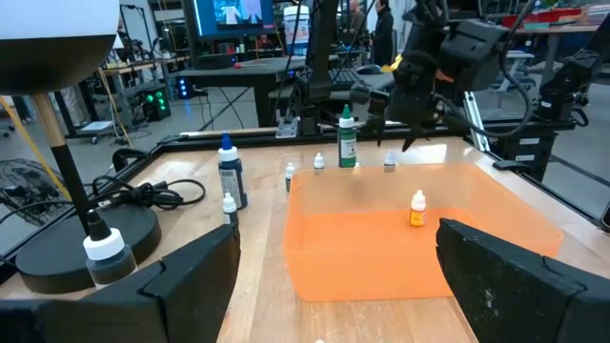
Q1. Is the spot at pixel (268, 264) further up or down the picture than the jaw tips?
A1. down

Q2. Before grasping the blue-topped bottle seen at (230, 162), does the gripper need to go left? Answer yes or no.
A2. yes

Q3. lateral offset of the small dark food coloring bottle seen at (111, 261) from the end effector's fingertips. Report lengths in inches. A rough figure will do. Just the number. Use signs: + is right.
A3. -7

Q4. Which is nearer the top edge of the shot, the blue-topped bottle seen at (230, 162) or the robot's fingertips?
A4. the blue-topped bottle seen at (230, 162)

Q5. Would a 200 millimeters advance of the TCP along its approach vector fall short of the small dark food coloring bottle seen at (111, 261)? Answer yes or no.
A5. no

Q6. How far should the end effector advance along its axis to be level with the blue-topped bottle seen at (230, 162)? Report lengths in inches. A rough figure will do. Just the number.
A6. 13

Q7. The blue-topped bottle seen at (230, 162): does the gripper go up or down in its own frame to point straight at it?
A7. down

